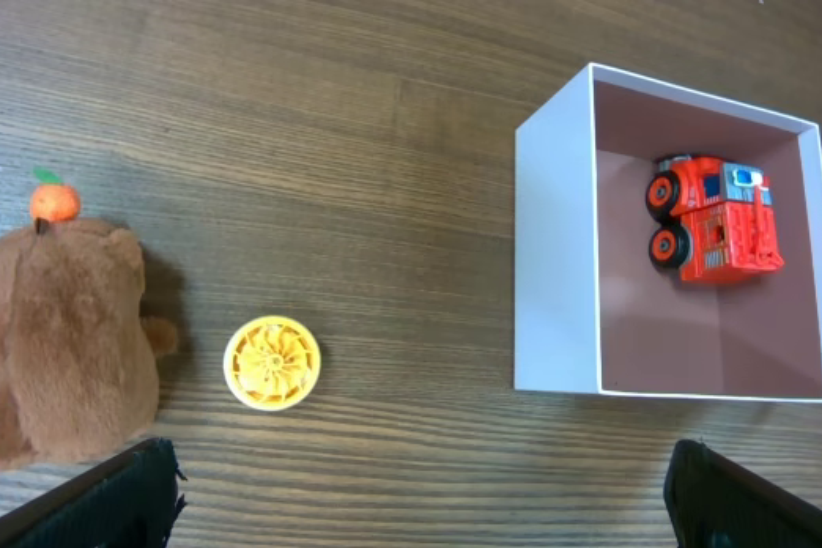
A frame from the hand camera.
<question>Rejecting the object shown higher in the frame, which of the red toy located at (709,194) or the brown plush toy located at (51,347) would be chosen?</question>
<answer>The brown plush toy</answer>
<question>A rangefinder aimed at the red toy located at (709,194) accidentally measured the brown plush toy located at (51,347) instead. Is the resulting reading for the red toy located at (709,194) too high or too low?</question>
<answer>Too low</answer>
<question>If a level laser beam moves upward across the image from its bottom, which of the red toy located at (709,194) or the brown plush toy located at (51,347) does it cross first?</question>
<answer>The brown plush toy</answer>
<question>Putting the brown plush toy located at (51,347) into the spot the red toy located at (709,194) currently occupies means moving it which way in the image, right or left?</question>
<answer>Right</answer>
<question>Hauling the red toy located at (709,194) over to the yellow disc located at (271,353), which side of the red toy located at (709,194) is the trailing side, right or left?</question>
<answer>Right</answer>
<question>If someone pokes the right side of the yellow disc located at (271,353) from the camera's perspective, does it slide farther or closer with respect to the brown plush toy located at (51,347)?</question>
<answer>Closer</answer>
